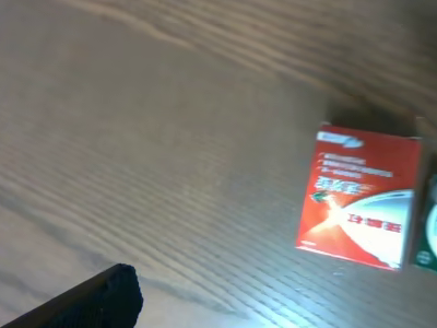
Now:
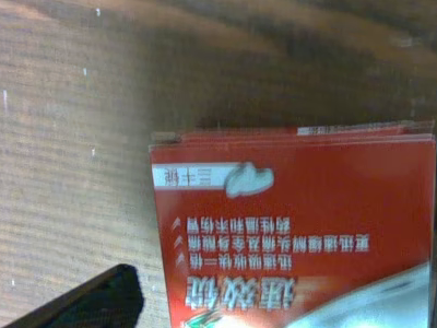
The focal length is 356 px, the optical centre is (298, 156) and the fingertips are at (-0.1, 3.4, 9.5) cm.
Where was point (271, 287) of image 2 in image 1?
[350, 185]
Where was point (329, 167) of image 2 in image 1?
[382, 144]
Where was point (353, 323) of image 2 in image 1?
[378, 206]
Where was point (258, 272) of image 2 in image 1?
[347, 178]
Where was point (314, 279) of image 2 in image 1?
[368, 185]
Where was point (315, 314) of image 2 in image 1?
[365, 200]
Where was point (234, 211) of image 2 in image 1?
[344, 153]
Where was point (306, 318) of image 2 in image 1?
[361, 201]
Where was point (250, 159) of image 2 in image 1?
[355, 135]
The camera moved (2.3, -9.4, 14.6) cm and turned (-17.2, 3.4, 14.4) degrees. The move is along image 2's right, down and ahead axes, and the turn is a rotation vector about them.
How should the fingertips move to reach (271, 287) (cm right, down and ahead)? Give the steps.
In image 1: (350, 185)
Lens distortion: small
Without the rotation = (350, 185) rotated by (17.2, -3.4, -14.4) degrees = (322, 66)
Shift in y = 66 - 287 = -221 px
Pixels from centre = 66 - 156 = -90 px
Depth = (focal length × move down - pixels from centre × move ahead) / shift = (356 × (-9.4) - (-90) × 14.6) / (-221) = (-3346.4 - (-1314)) / (-221) = -2032.4 / (-221) = 9.2 cm
Right of the camera = (x - centre x) × depth / focal length = (271 - 298) × 9.2 / 356 = -0.7 cm
Down from the camera = (y - centre y) × depth / focal length = (287 - 156) × 9.2 / 356 = 3.4 cm
From the fingertips = (right, down, depth) - fingertips = (-0.7, 3.4, 9.2) - (-0.1, 3.4, 9.5) = (-0.6, 0.0, -0.3) cm
Is that point where the fingertips would close? yes
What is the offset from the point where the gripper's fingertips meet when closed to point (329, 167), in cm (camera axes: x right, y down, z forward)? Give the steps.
In image 1: (382, 144)
Lens distortion: small
Without the rotation = (382, 144) rotated by (17.2, -3.4, -14.4) degrees = (345, 15)
Shift in y = 15 - 167 = -152 px
Pixels from centre = 15 - 156 = -141 px
Depth = (focal length × move down - pixels from centre × move ahead) / shift = (356 × (-9.4) - (-141) × 14.6) / (-152) = (-3346.4 - (-2058.6)) / (-152) = -1287.8 / (-152) = 8.5 cm
Right of the camera = (x - centre x) × depth / focal length = (329 - 298) × 8.5 / 356 = 0.7 cm
Down from the camera = (y - centre y) × depth / focal length = (167 - 156) × 8.5 / 356 = 0.3 cm
From the fingertips = (right, down, depth) - fingertips = (0.7, 0.3, 8.5) - (-0.1, 3.4, 9.5) = (0.8, -3.1, -1.0) cm
Is that point where the fingertips would close? no
